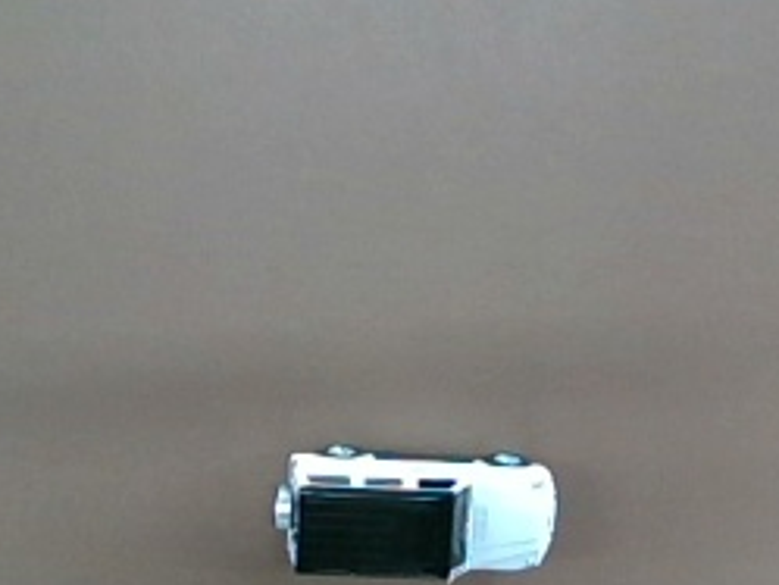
| the white jeep toy estimated length (millimetres) | 128 |
| the white jeep toy est. width (millimetres) | 55 |
